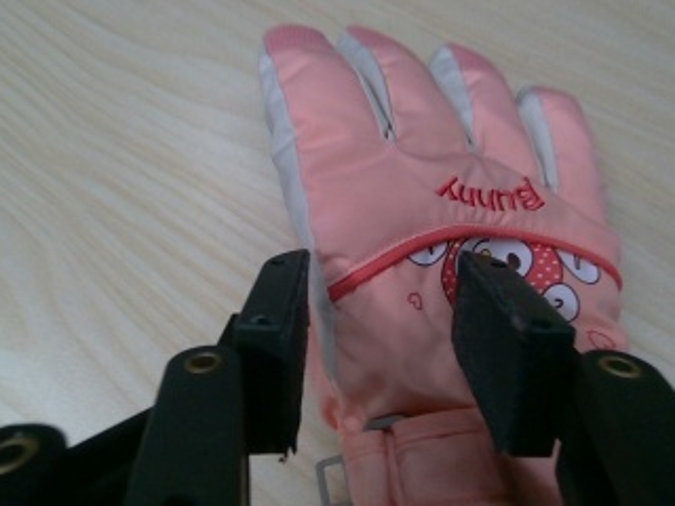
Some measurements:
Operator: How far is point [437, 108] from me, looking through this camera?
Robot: 0.157 metres.
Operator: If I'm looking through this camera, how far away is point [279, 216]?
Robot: 0.172 metres.
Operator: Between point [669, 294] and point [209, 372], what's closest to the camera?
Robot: Point [209, 372].
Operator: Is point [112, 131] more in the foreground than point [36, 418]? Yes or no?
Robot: No.
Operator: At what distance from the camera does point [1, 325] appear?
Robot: 0.163 metres.
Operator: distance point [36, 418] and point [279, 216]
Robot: 0.107 metres.
